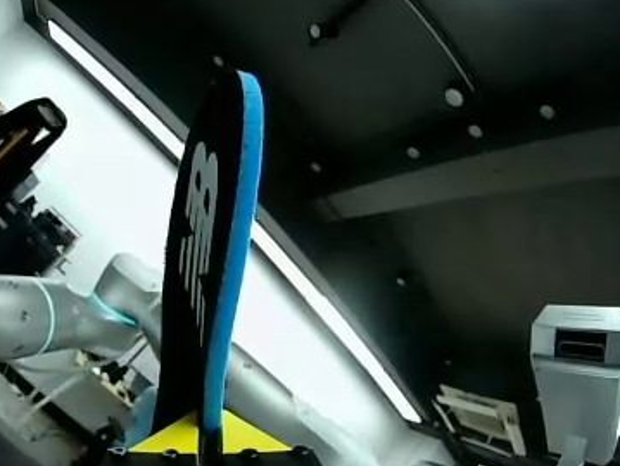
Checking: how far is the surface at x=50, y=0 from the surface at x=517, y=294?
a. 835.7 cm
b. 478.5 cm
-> b. 478.5 cm
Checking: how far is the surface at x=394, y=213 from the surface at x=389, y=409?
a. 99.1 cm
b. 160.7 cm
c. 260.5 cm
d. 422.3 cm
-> c. 260.5 cm
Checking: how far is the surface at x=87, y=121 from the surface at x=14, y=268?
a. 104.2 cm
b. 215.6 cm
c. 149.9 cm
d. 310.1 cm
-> c. 149.9 cm
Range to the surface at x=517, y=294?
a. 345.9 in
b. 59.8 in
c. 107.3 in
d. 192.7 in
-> c. 107.3 in
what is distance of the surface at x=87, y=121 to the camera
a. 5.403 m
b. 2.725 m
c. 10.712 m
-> b. 2.725 m
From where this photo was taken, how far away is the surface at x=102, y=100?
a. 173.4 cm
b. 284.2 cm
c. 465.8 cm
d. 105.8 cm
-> b. 284.2 cm
